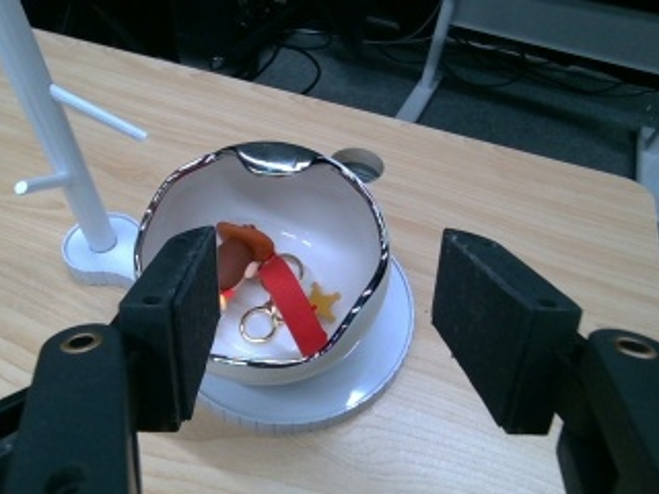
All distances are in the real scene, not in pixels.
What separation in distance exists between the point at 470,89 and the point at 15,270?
1697 mm

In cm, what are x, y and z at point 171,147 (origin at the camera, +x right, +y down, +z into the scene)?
(-14.9, -9.4, 41.1)

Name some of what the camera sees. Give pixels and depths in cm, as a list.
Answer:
- keychain [268, 283]: 24.4 cm
- white bowl [340, 221]: 27.8 cm
- white stand [46, 110]: 22.7 cm

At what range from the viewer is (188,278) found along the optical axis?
80 millimetres

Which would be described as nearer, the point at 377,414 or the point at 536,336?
the point at 536,336

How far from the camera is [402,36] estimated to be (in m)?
1.870

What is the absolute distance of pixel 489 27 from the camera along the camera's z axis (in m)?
1.470

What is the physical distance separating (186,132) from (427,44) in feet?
5.506

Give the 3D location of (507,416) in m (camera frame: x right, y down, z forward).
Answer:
(0.031, 0.030, 0.080)

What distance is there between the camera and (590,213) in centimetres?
39.4

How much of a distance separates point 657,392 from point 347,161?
38.6 cm

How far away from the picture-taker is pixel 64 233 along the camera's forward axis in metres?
0.336

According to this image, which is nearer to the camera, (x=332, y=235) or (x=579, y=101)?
(x=332, y=235)

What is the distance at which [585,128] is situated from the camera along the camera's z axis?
1599 mm

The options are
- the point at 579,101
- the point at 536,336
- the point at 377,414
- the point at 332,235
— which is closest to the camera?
the point at 536,336

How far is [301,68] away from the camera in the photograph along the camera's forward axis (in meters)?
1.712

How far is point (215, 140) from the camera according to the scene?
42.1 centimetres

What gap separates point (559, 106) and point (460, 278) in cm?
184.6
